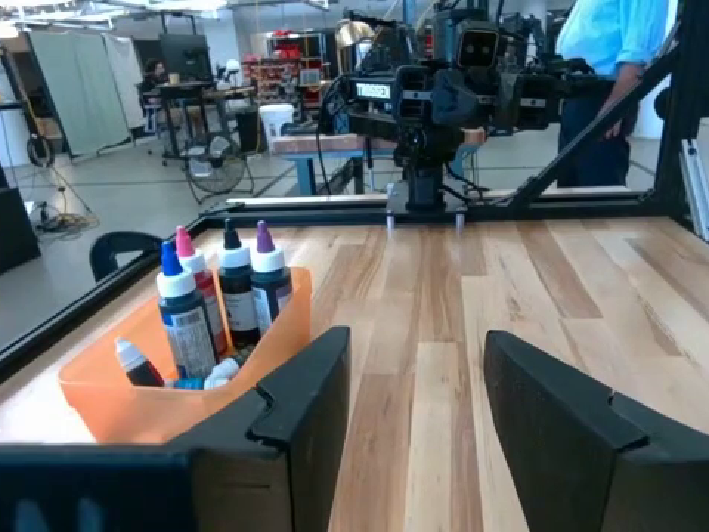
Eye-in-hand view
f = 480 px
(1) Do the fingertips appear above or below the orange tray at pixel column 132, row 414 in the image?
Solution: above
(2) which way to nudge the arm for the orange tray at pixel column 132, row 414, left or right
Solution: left
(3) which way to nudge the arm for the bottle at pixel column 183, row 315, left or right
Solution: left
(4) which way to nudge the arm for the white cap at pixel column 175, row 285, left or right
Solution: left
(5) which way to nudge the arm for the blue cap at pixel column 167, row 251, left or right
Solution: left
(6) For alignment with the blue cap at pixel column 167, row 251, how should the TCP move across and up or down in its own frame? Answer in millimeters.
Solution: left 176 millimeters; down 56 millimeters
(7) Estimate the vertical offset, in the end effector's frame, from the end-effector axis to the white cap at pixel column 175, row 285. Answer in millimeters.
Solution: down 81 millimeters
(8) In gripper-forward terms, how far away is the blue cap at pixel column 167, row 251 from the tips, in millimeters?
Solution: 250 millimeters
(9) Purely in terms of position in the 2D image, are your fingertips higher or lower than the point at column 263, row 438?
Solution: higher
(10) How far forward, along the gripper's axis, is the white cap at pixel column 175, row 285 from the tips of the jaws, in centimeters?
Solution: 24.3 centimeters
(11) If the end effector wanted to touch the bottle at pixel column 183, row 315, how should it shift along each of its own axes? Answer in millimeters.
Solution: left 166 millimeters; down 105 millimeters; forward 241 millimeters
